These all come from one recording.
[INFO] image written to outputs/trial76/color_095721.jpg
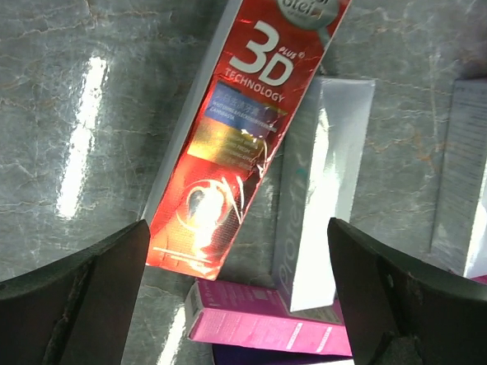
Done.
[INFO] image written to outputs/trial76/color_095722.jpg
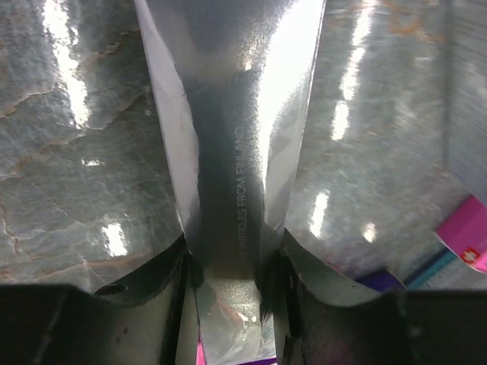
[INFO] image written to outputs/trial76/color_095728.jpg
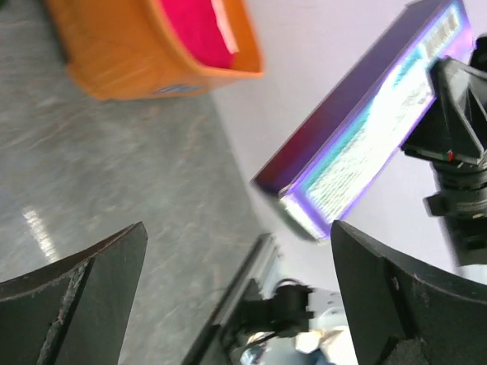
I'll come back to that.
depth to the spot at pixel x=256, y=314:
62.8 cm
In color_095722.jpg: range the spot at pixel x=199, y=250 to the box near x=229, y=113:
4.7 cm
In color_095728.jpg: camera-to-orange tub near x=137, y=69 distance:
39.1 cm
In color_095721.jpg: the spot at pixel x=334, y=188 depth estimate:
21.4 cm
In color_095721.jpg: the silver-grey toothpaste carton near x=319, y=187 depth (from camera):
21.1 cm
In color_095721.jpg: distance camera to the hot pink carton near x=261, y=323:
24.8 cm
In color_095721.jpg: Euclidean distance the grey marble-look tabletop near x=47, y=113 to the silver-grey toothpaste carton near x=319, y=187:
17.6 cm
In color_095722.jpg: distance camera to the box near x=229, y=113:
7.2 cm
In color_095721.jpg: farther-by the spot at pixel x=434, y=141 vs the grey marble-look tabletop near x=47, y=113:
8.3 cm
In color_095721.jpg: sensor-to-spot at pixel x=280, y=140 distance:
20.0 cm
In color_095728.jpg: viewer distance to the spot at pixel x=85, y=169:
41.0 cm
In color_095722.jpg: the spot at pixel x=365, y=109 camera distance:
16.2 cm
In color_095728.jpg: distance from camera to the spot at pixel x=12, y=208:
31.9 cm
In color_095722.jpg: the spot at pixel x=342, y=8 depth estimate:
13.0 cm
